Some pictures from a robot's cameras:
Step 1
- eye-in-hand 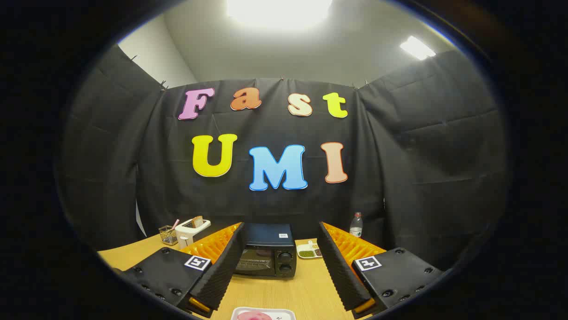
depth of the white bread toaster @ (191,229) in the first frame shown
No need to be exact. Somewhere near 481 mm.
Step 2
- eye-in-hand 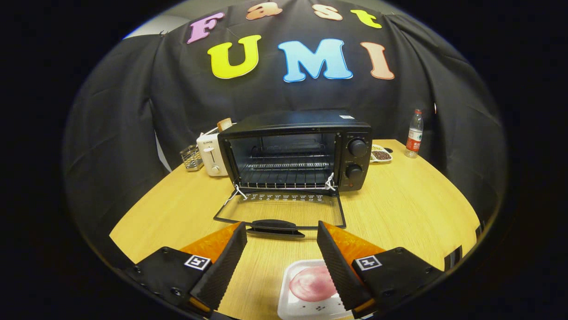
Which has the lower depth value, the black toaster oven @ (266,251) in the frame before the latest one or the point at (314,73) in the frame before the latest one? Going with the black toaster oven @ (266,251) in the frame before the latest one.
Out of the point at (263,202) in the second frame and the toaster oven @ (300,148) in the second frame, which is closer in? Should be the point at (263,202) in the second frame.
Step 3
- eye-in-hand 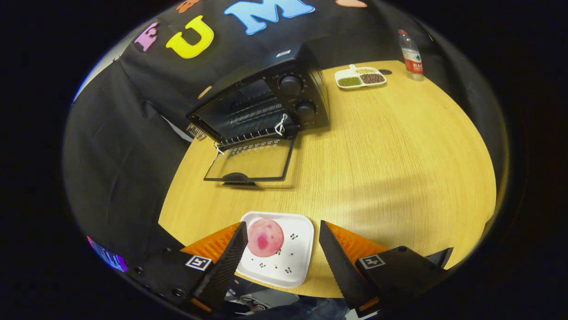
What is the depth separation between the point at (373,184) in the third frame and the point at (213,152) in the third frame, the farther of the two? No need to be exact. The gap is 325 mm.
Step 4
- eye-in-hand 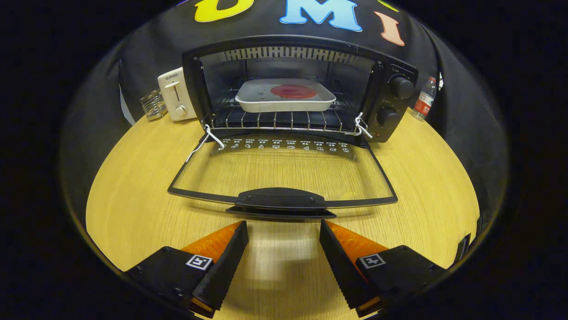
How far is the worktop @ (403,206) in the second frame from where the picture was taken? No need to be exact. 264 mm, roughly.
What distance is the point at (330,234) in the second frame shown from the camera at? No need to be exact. Roughly 109 mm.
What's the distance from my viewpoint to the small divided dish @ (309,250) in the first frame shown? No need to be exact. Close to 569 mm.
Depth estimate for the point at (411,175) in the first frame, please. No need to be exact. I'd say 626 mm.
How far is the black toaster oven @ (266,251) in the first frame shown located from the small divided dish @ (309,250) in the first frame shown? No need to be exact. About 314 mm.
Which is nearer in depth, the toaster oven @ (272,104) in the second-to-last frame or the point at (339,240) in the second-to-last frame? That's the point at (339,240) in the second-to-last frame.
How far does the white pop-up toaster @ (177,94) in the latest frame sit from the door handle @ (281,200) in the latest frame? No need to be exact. About 338 mm, straight-line.
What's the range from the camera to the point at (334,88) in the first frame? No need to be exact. Looks like 1180 mm.
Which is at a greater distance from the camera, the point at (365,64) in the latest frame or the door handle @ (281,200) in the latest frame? That would be the point at (365,64) in the latest frame.
